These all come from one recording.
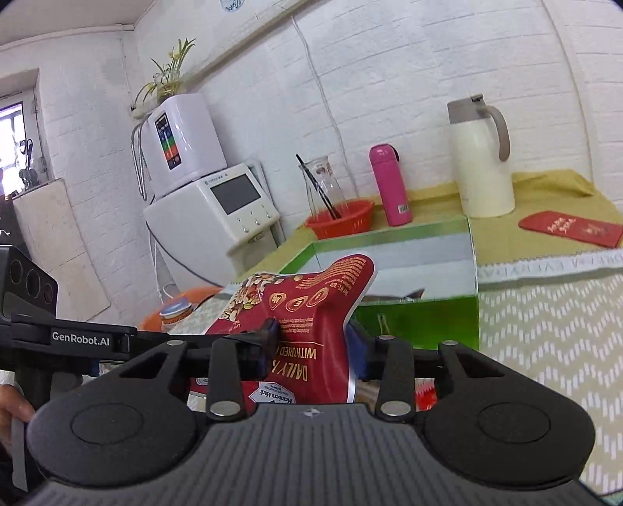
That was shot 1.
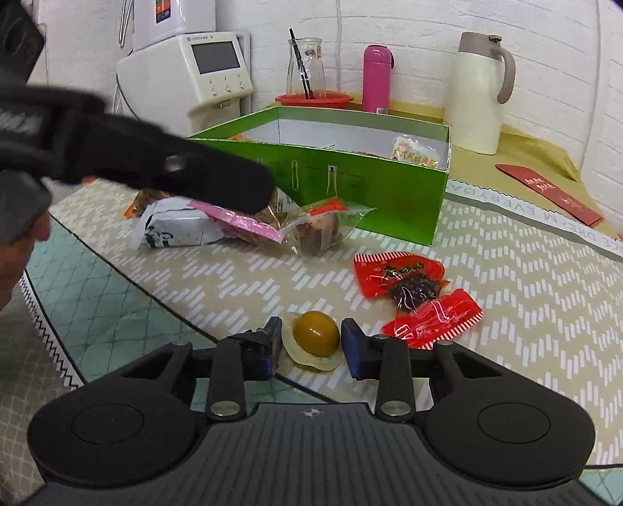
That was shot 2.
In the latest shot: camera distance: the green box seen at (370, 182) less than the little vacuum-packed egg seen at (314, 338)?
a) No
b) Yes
a) No
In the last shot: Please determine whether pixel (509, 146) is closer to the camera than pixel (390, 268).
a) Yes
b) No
b) No
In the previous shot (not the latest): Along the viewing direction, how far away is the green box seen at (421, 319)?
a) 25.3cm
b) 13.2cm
a) 25.3cm
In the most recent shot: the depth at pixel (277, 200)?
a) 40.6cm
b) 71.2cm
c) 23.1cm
c) 23.1cm
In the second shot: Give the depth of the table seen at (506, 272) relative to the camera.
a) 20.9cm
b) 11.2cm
a) 20.9cm
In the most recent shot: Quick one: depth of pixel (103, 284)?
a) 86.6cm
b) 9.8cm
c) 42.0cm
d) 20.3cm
d) 20.3cm
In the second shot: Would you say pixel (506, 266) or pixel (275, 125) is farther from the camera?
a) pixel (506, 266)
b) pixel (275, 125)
b) pixel (275, 125)
